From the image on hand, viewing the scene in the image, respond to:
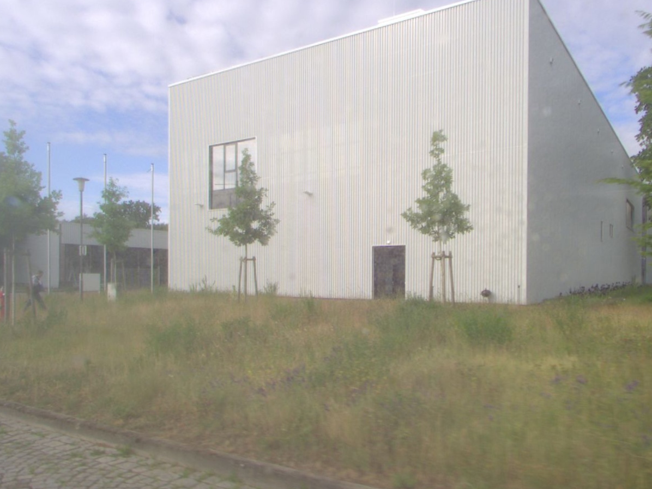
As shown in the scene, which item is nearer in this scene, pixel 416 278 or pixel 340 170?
pixel 416 278

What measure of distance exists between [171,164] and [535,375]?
36.0m

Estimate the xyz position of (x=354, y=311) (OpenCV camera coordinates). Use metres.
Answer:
(0.94, 2.13, 17.48)

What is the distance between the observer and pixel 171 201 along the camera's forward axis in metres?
39.1

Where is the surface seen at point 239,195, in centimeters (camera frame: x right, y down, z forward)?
(-355, -189, 2238)

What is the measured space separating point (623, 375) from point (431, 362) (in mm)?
2982

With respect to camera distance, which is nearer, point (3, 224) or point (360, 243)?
point (3, 224)

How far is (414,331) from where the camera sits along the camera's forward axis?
9.73 meters

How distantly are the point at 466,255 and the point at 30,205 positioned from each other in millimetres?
18817

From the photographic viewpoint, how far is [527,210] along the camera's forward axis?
2448 cm

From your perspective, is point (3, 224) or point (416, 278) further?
point (416, 278)

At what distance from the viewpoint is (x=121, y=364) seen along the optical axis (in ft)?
27.5

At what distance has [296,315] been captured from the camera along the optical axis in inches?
576

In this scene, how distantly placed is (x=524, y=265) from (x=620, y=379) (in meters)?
19.7

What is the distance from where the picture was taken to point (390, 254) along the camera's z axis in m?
28.6

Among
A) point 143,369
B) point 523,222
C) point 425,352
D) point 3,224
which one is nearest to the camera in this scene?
point 143,369

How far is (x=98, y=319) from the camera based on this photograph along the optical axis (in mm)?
15622

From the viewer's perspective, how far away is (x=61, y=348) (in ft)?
35.2

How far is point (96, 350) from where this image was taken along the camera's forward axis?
1001 cm

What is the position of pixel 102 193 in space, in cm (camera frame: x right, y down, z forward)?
(-1097, -238, 2703)

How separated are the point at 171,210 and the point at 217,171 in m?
4.57

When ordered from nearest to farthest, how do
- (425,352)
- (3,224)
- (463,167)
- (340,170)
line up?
1. (425,352)
2. (3,224)
3. (463,167)
4. (340,170)

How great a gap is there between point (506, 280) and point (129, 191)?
19.1m
